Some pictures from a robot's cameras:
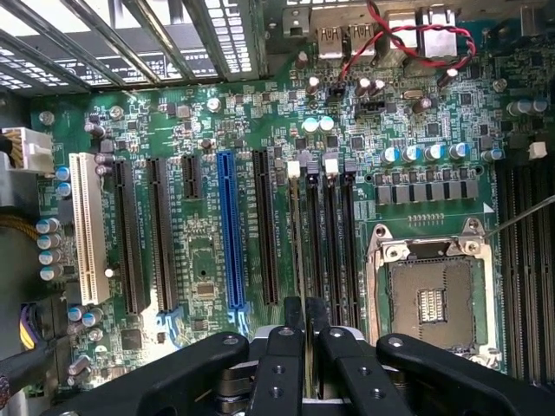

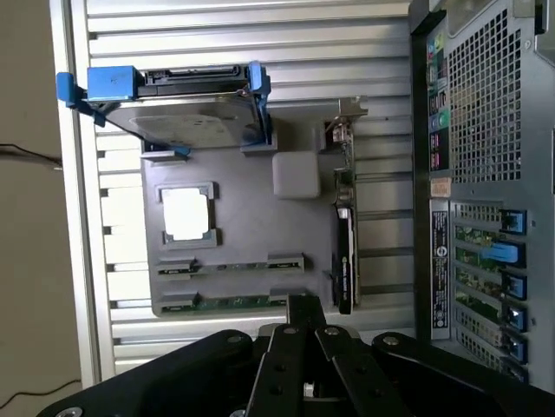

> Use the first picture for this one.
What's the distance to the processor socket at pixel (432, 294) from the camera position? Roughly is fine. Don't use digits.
Two hundred six millimetres.
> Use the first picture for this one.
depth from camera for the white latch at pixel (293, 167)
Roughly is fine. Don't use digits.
One hundred eighty-eight millimetres.
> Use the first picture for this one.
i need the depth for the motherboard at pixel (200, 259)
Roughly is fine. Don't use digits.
Two hundred seven millimetres.
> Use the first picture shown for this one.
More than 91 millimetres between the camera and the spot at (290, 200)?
Yes.
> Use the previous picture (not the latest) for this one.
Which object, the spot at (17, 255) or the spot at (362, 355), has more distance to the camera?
The spot at (17, 255).
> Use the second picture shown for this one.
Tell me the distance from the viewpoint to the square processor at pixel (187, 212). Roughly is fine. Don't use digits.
Three hundred thirty-five millimetres.
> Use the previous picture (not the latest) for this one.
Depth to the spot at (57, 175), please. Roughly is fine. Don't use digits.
One hundred ninety-seven millimetres.
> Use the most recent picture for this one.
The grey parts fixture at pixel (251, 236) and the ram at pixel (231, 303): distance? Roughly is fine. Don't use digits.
Seventy-one millimetres.
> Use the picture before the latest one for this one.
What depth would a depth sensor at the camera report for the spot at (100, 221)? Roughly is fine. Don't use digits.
Two hundred one millimetres.
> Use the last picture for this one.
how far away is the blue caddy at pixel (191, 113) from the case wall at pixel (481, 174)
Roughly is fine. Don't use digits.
Two hundred fourteen millimetres.
